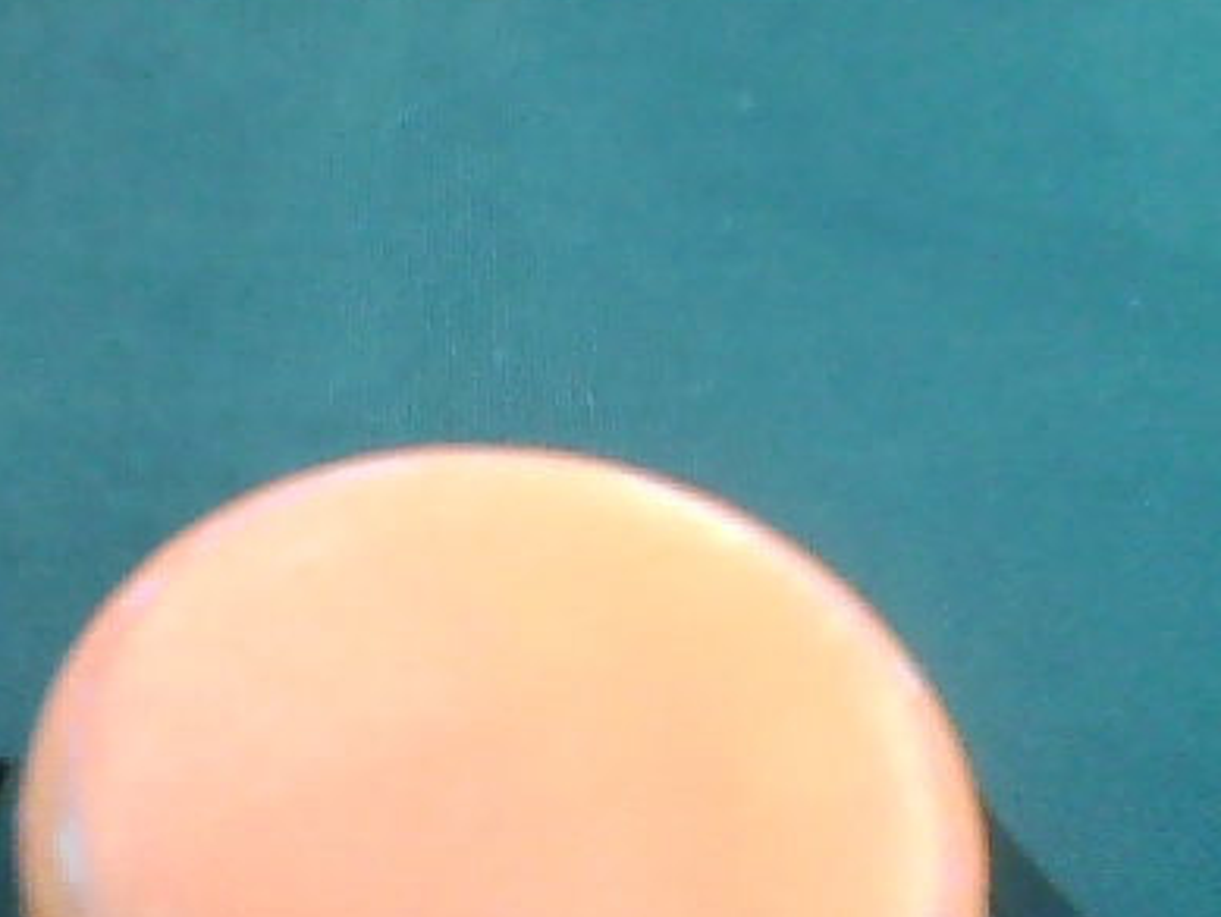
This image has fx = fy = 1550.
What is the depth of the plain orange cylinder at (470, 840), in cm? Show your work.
True size ~ 5.2 cm
Edges: (17, 840), (987, 840)
Apparent size = 987 - 17 = 970 px
Depth = focal length * true size / apparent size = 1550 * 5.2 / 970 = 8.3 cm
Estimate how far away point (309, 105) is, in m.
0.645
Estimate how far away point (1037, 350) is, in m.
0.545
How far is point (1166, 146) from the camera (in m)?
0.619
